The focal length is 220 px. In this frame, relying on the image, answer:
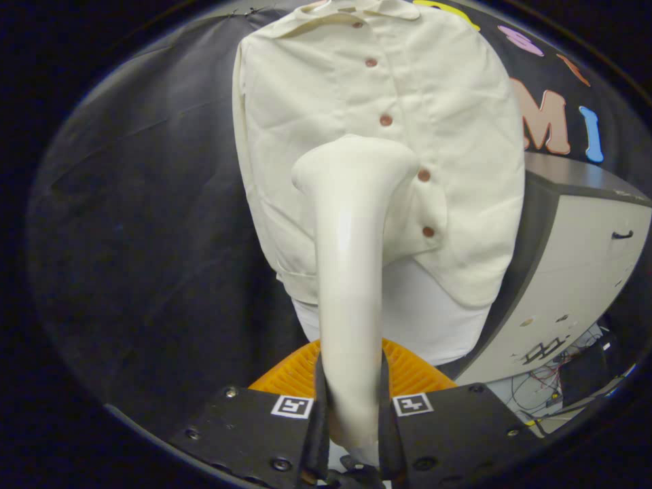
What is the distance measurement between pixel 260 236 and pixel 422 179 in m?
0.26

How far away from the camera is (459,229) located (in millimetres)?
226

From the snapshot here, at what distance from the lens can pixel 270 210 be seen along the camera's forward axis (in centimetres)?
30.1

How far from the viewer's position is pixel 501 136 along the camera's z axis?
0.16 meters

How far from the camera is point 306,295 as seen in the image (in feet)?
1.17

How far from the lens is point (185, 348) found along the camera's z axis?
37.0 centimetres

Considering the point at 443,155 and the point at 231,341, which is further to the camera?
the point at 231,341

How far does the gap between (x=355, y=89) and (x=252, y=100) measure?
13.8cm

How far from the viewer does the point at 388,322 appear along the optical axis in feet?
1.09

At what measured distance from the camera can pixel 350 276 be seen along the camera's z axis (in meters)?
0.11

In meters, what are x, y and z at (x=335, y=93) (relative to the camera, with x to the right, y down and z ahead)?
(0.002, -0.201, 0.201)

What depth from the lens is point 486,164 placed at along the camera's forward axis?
185 millimetres

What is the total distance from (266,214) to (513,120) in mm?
353

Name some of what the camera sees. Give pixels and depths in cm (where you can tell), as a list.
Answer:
- white under-layer (419, 319): 30.6 cm
- black cloth wall (154, 238)
- cream button-up shirt (460, 136): 18.1 cm
- cream garment steamer (348, 272): 11.0 cm

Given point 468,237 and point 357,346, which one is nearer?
point 357,346

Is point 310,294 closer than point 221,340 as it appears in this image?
Yes

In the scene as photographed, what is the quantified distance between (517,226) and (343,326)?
0.26 m

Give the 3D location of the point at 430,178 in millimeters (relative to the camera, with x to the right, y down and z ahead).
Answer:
(111, -85, 214)
